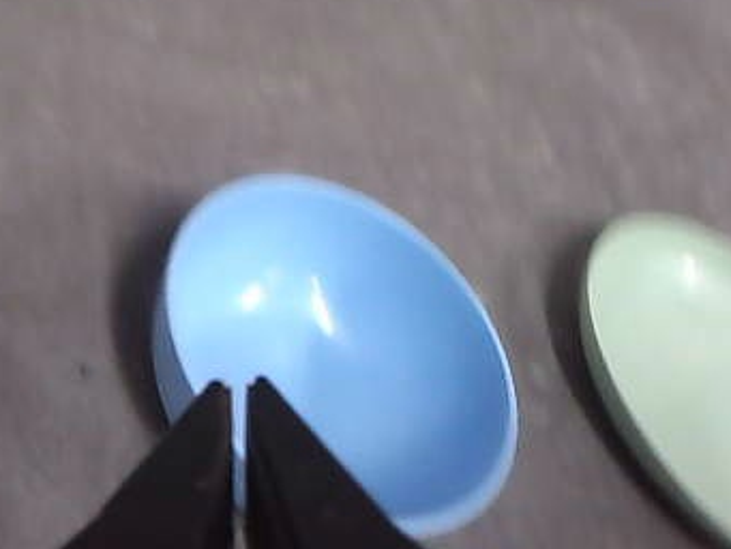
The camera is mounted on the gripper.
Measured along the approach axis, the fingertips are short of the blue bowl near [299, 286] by 9.5 inches.
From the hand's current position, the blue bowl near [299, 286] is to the right.
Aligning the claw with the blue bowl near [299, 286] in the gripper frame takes 0.9 inches right and 4.2 inches down.
